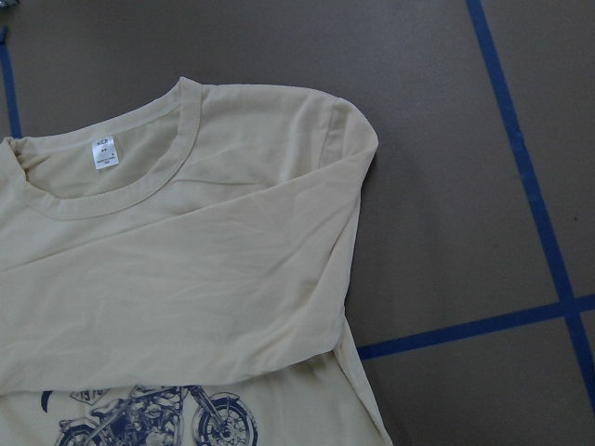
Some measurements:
[request] Please determine how far apart pixel (425, 30) and pixel (434, 339) are. (Unit: centimetres)
[reply] Just about 23.2 cm.
[request] How far away from the viewer does pixel (413, 96) sit in centimetres?
[reply] 32.5 cm, roughly.
[request] How far does the camera sit from pixel (434, 339) in centimetres?
[reply] Depth: 30.6 cm.
[request] Pixel (237, 129) is less than 20 cm from camera, true? Answer yes or no.
[reply] no
